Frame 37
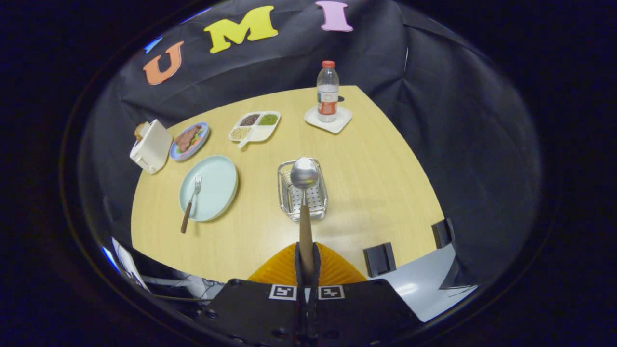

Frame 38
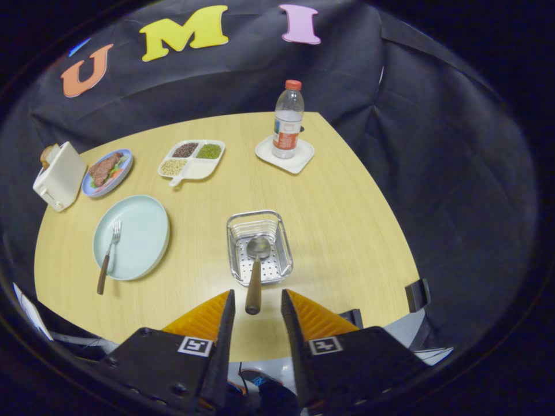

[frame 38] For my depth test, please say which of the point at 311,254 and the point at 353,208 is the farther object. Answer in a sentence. Between the point at 311,254 and the point at 353,208, the greater distance from the camera belongs to the point at 353,208.
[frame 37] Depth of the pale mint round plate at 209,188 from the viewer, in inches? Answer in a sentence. The z-distance from the camera to the pale mint round plate at 209,188 is 14.1 in.
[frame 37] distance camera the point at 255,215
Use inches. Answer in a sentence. The camera is separated from the point at 255,215 by 12.6 in.
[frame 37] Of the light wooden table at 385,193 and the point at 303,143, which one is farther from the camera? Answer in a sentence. Comparing the light wooden table at 385,193 and the point at 303,143, the more distant object is the point at 303,143.
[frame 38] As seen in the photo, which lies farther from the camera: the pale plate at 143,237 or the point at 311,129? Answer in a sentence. Ranking the pale plate at 143,237 and the point at 311,129 by depth, the farther comes out as the point at 311,129.
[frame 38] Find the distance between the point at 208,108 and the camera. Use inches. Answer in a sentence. The estimated depth of the point at 208,108 from the camera is 26.6 in.
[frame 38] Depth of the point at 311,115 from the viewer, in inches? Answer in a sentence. The image puts the point at 311,115 at a depth of 25.4 in.
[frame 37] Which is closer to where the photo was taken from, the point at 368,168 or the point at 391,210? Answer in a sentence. The point at 368,168 and the point at 391,210 differ in depth, and the closer of them is the point at 391,210.
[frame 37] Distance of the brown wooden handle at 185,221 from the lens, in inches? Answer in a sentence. The camera sees the brown wooden handle at 185,221 at a depth of 10.4 in.
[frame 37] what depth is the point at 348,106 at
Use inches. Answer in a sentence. The distance between the camera and the point at 348,106 comes out to 20.5 in.
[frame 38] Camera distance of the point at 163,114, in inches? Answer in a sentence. The scene depth at the point at 163,114 is 24.1 in.
